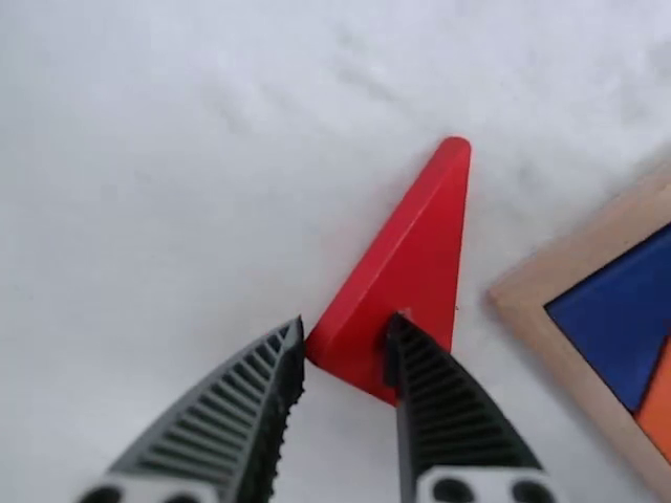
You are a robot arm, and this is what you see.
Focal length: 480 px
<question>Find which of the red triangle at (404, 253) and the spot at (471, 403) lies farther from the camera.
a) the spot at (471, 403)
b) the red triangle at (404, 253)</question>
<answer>b</answer>
